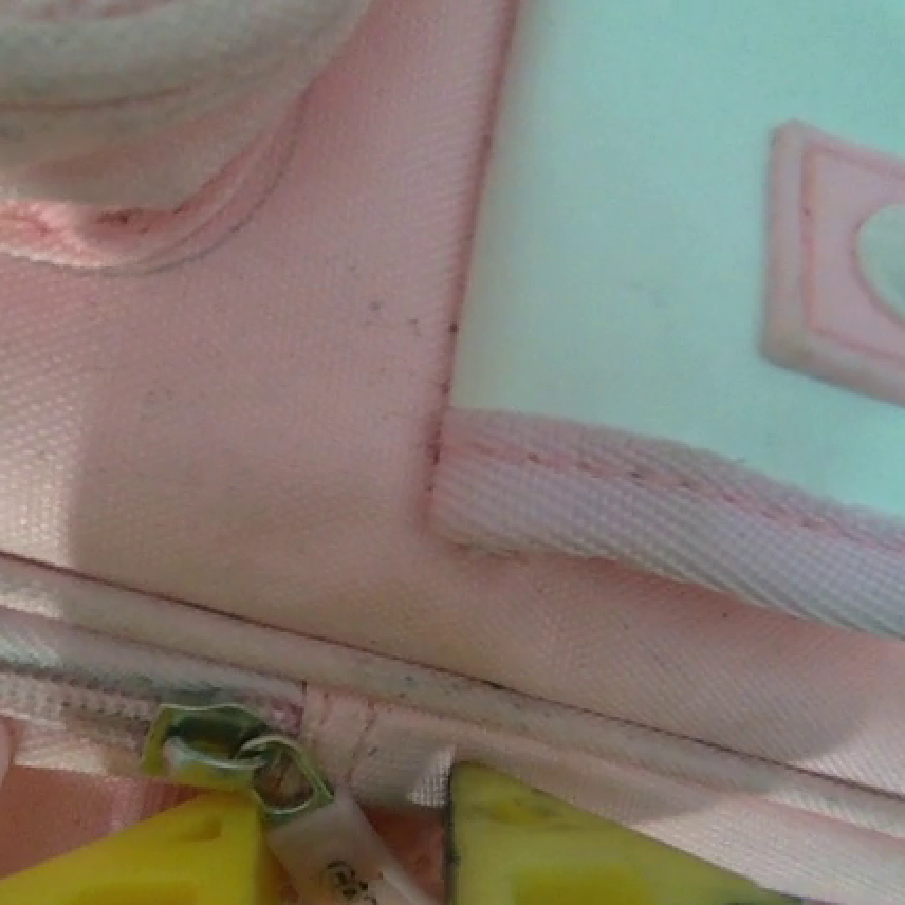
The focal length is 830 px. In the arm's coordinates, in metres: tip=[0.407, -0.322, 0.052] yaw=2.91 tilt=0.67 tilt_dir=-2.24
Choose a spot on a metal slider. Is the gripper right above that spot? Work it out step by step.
Metal slider: pixel (220, 745)
Where the gripper would land: (368, 817)
Offset right in the image: about -0.019 m
Offset up in the image: about 0.011 m
Image right, in the arm's axes = (cos(yaw), sin(yaw)) = (cos(2.91), sin(2.91)) = (-0.973, 0.230)
Image up, in the arm's axes = (-sin(yaw), cos(yaw)) = (-0.230, -0.973)
Move = offset right * image right + offset up * image up = -0.019 * (-0.973, 0.230) + 0.011 * (-0.230, -0.973) = (0.016, -0.015) m
Target = tip + move = (0.407, -0.322) + (0.016, -0.015) = (0.423, -0.337) m
Distance to move = sqrt(0.016^2 + (-0.015)^2) = 0.022 m
Lined up (within 0.02 m)? 0.022 >= 0.02, so no
